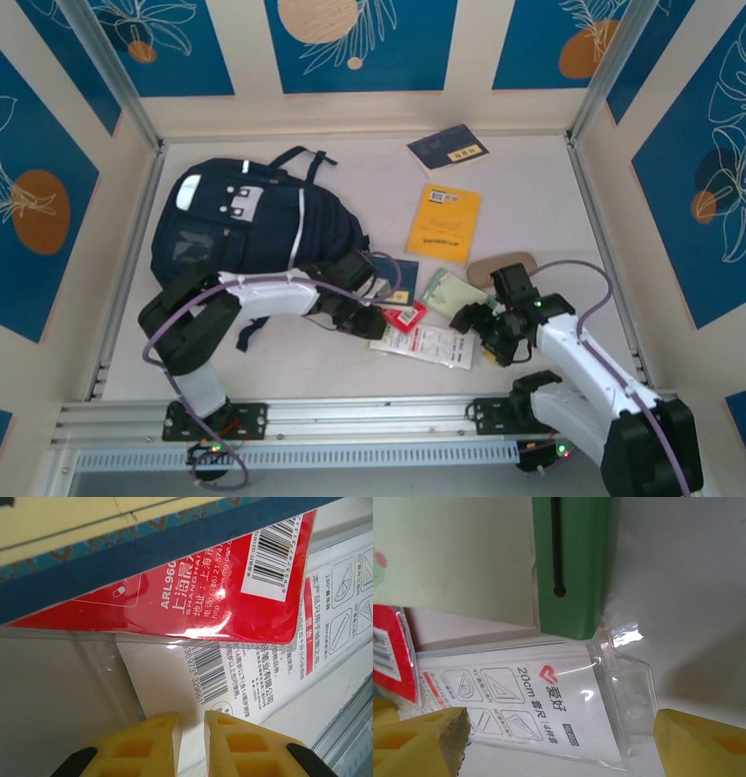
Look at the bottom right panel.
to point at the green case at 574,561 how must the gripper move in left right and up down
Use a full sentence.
Aiming the tool tip at the green case at 574,561 without moving forward requires 3 millimeters to the right and 61 millimeters up.
